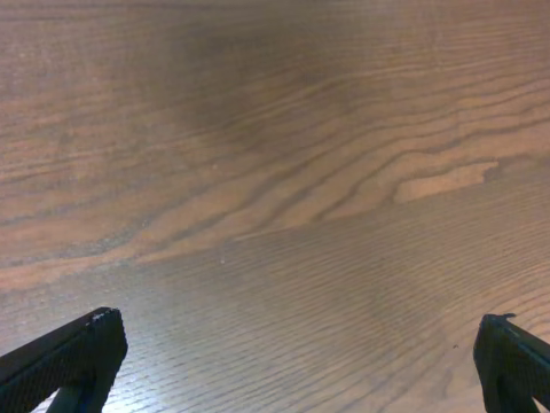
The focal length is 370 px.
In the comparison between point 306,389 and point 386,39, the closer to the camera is point 306,389.
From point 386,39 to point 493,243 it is 9 inches.
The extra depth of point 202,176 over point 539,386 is 9 inches.
